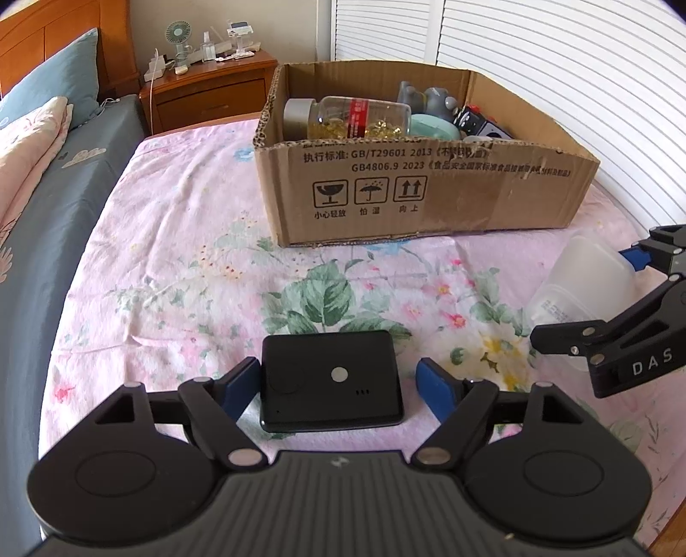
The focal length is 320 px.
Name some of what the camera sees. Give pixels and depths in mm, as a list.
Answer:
- container [578, 282]: 139 mm
- wooden nightstand [210, 86]: 830 mm
- open cardboard box [428, 193]: 188 mm
- capsule bottle [355, 117]: 202 mm
- flowered bedspread [180, 266]: 202 mm

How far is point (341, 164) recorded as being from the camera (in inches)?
6.51

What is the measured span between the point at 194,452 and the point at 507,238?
241mm

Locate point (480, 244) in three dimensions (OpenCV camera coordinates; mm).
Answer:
(102, -31, 216)

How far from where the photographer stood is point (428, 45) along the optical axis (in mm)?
614

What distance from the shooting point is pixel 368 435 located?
13.6cm

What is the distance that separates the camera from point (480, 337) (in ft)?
0.564

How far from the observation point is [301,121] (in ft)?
0.681

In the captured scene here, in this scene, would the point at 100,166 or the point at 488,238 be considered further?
the point at 100,166

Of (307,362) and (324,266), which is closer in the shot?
(307,362)

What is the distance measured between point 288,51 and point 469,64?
995mm

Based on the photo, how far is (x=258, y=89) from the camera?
91.4 centimetres

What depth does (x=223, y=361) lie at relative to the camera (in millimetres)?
162

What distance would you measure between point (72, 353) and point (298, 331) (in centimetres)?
16.2

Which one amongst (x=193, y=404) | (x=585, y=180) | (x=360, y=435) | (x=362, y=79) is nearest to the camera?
(x=193, y=404)

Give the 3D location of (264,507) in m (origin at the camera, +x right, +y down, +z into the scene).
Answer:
(-0.013, 0.039, 0.045)

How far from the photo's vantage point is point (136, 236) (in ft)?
0.737

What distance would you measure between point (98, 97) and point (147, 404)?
1.291m
